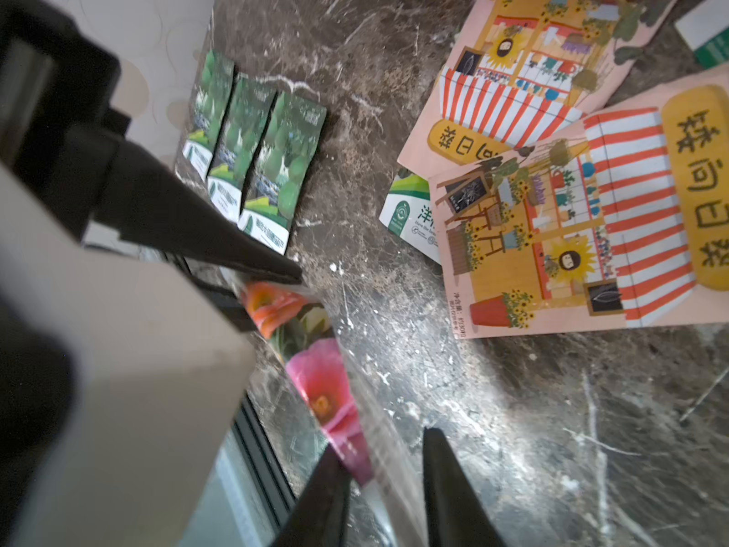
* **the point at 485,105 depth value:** 20.3 centimetres
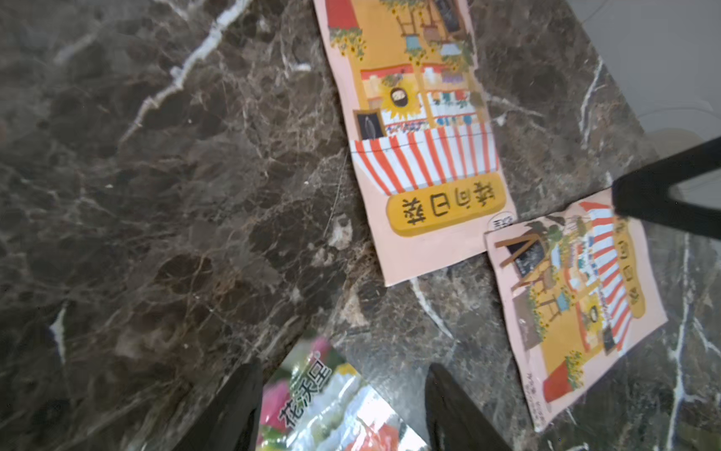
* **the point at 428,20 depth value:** 18.4 centimetres
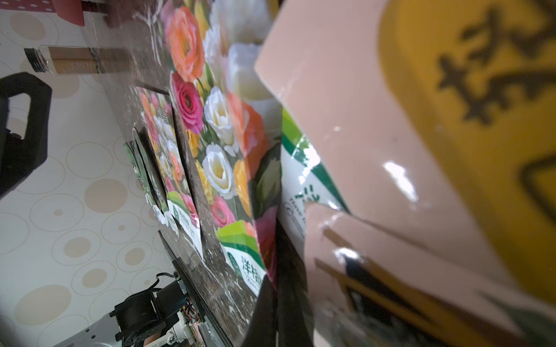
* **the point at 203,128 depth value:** 11.6 centimetres
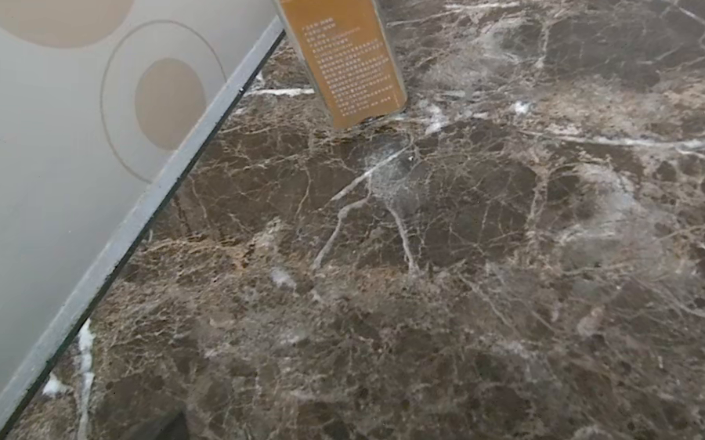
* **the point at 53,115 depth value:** 31.5 centimetres
